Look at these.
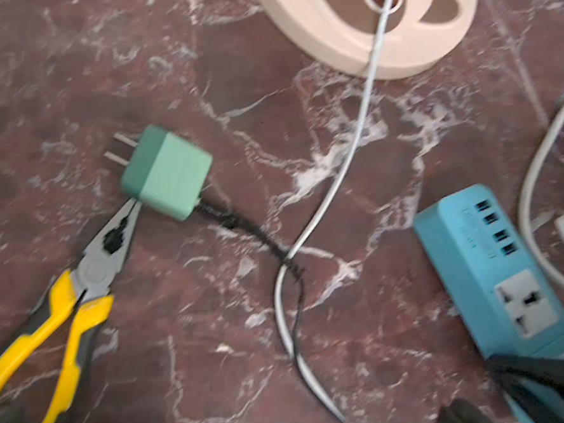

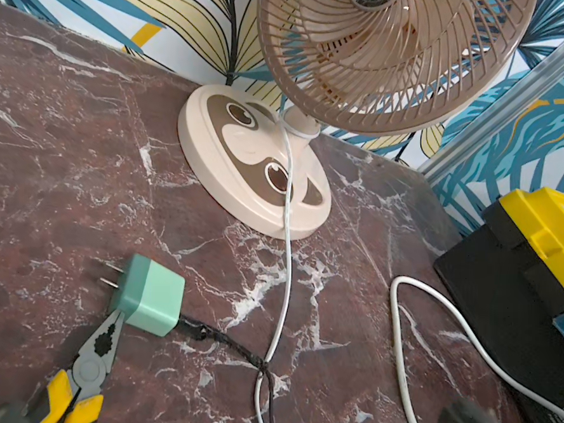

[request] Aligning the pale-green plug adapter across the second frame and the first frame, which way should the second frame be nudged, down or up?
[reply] Up
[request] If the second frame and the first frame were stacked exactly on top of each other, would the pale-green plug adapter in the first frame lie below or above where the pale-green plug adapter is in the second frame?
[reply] Above
